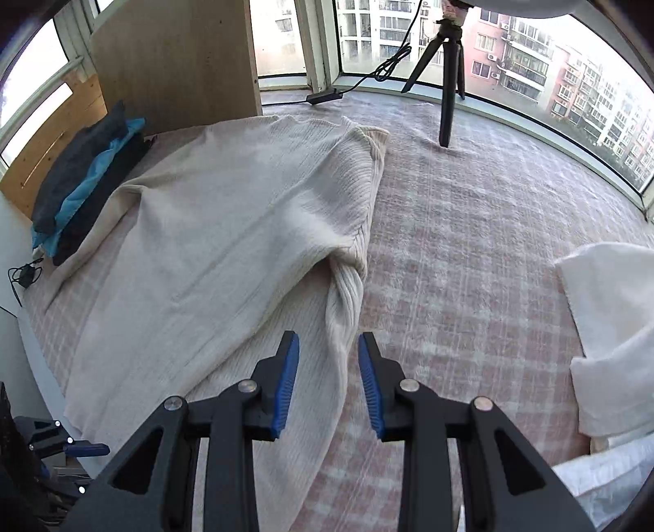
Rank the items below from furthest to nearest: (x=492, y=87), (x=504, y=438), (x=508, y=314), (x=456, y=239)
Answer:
(x=492, y=87)
(x=456, y=239)
(x=508, y=314)
(x=504, y=438)

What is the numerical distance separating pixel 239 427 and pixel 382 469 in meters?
0.15

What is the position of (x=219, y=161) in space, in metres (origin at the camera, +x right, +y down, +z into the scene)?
(-0.152, -0.155, 0.312)

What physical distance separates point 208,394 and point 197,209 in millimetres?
209

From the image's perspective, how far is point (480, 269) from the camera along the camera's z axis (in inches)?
8.10

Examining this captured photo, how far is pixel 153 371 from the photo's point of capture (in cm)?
18.0

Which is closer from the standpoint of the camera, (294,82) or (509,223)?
(509,223)

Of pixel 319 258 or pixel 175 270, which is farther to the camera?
pixel 175 270

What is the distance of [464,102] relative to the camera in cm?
34.0

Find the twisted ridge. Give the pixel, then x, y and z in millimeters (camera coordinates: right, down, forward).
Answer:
(346, 295), at (15, 19, 195)

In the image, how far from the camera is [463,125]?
32.4 cm

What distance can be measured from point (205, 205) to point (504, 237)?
343 millimetres

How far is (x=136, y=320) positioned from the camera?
0.20m

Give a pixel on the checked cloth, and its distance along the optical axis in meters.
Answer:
(470, 246), 0.218 meters

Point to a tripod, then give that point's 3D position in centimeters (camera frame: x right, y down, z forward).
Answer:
(448, 74), at (16.1, -25.8, 22.6)

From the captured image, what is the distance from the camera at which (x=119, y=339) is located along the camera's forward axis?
7.72 inches

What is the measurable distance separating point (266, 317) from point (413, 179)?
0.710ft

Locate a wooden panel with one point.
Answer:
[176, 57]

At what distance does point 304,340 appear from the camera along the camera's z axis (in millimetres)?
192

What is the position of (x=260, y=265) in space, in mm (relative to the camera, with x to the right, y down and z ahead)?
(-60, -4, 224)

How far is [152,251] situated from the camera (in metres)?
0.24
